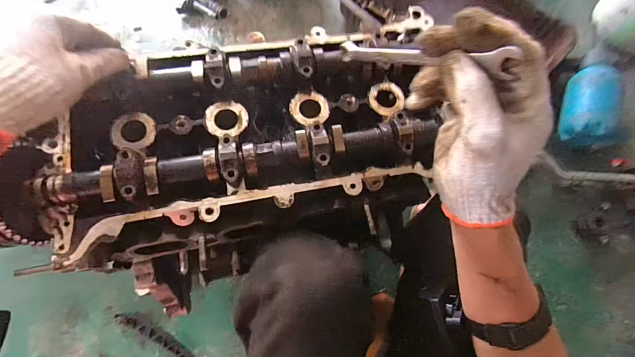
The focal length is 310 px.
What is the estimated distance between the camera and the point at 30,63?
21.0 centimetres

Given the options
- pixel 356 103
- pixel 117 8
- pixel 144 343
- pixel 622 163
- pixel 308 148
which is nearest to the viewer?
pixel 308 148

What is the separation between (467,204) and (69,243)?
0.337m

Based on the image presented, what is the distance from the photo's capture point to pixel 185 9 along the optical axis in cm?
102.6

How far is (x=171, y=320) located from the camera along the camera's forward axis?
2.488ft

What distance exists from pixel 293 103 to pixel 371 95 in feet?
0.286

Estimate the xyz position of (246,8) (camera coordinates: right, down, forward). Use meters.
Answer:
(-0.231, -0.562, 1.049)

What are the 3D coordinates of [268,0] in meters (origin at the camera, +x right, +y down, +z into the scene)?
(-0.159, -0.595, 1.059)

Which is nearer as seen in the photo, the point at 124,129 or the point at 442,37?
the point at 442,37

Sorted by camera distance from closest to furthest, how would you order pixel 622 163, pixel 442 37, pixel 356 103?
pixel 442 37 < pixel 356 103 < pixel 622 163

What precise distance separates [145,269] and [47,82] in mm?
266

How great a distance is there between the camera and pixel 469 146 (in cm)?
19.4

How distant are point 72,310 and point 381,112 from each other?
88.5cm

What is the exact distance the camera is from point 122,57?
29.3cm

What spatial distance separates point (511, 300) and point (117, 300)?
2.805 feet

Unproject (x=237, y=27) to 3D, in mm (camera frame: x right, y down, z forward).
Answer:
(-259, -495, 1039)

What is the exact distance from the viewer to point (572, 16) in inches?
39.49

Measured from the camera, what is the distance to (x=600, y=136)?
73.4 centimetres

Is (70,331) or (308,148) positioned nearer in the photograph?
(308,148)

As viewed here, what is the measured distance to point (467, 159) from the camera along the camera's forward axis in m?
0.200

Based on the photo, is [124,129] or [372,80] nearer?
[124,129]

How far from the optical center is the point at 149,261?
408 millimetres

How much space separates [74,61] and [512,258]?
0.371 meters
